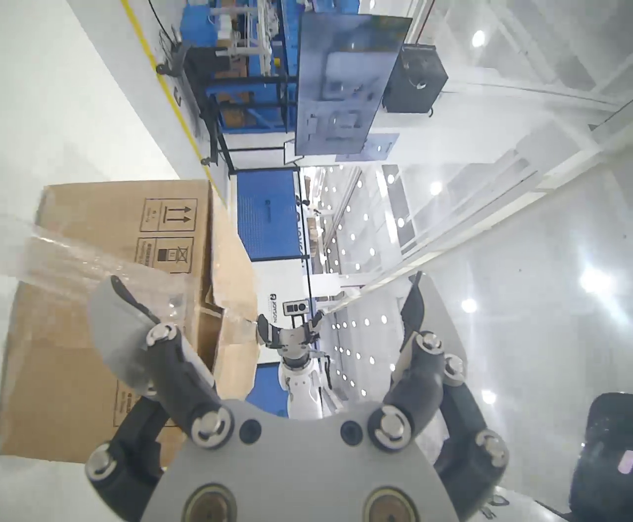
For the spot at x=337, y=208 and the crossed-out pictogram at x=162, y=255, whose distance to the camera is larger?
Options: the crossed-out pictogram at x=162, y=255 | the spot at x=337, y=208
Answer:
the spot at x=337, y=208
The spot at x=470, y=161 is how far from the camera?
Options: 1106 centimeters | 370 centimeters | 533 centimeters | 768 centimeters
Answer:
370 centimeters
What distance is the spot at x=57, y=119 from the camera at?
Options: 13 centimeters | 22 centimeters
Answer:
22 centimeters
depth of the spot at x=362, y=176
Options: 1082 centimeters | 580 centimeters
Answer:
580 centimeters
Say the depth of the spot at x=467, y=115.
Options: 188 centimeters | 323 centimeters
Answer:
323 centimeters
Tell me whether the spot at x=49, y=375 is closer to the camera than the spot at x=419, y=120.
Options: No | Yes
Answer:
Yes
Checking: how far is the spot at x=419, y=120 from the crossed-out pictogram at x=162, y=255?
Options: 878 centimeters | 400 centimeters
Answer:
400 centimeters
